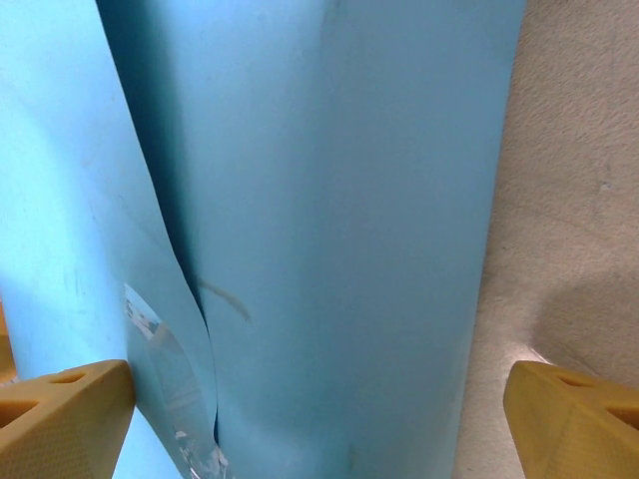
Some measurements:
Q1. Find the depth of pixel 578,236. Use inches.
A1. 3.6 in.

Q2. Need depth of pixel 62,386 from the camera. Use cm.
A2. 7.6 cm.

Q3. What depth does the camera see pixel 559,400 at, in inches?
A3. 2.9 in.

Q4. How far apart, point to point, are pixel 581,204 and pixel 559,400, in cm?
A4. 4.4 cm.

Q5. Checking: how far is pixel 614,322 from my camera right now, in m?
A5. 0.090 m.

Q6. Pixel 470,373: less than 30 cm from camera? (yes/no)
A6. Yes.

